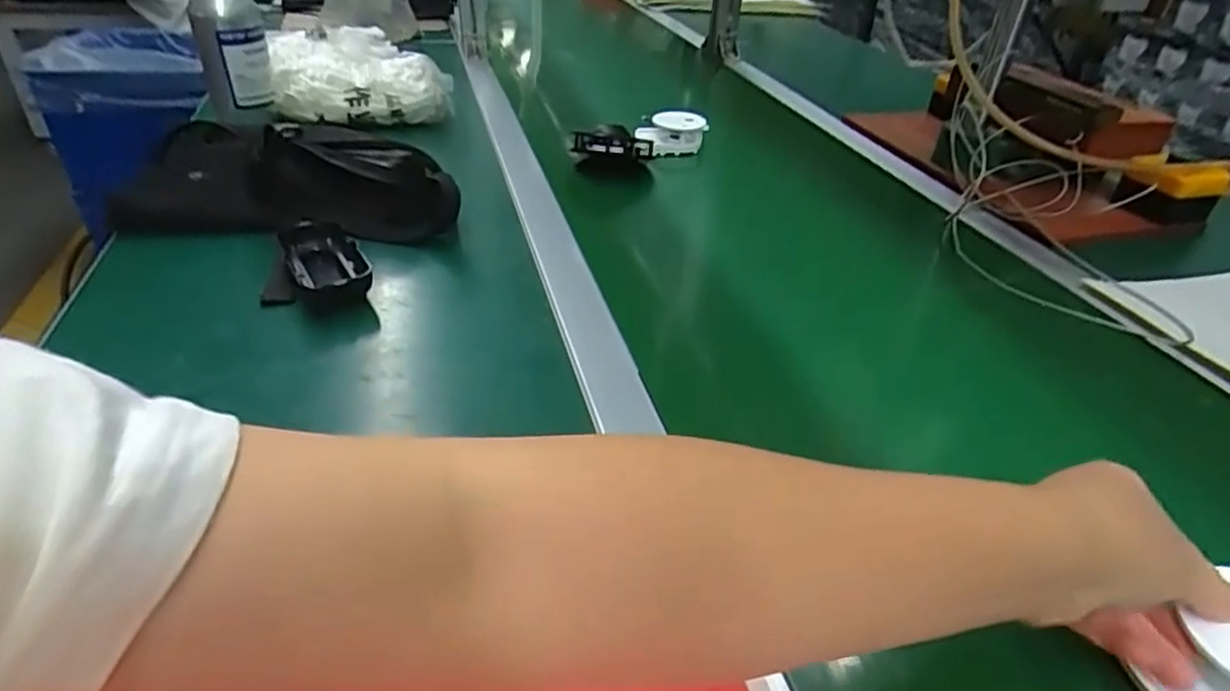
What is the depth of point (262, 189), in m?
0.62
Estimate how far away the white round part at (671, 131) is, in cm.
88.1
